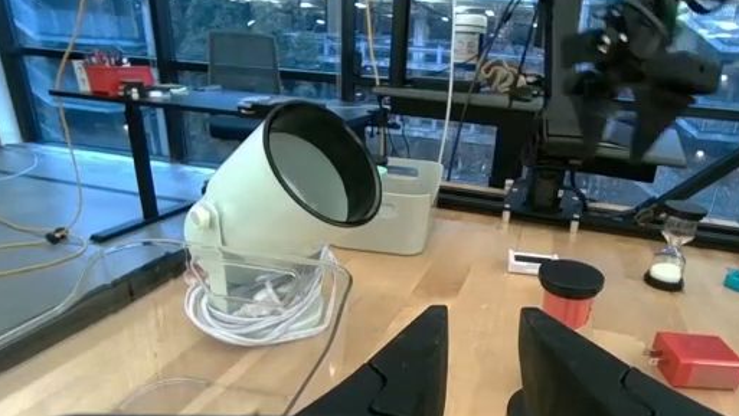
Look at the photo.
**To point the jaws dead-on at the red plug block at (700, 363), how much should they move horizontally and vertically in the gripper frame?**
right 0.200 m / down 0.161 m

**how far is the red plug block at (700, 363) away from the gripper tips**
0.339 m

